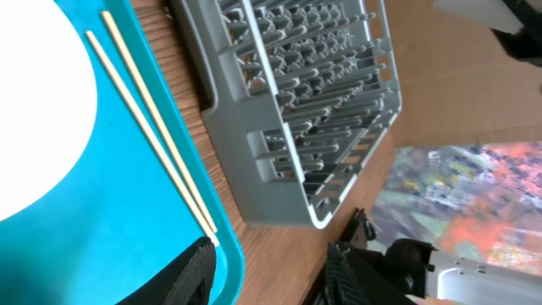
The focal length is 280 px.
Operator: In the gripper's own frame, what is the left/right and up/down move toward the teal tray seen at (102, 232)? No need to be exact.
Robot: Left 5 in; down 3 in.
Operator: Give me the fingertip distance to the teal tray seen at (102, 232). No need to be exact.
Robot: About 8 in.
